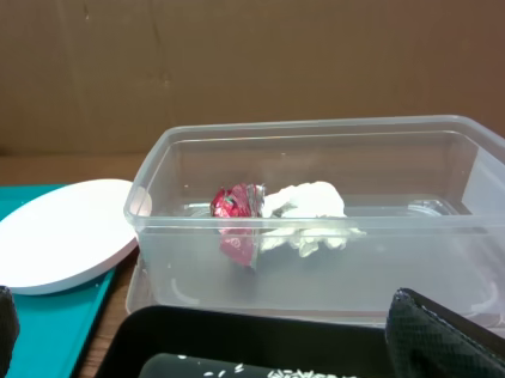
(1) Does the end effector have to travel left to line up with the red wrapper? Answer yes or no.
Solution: No.
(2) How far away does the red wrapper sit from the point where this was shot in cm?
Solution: It's about 40.7 centimetres away.
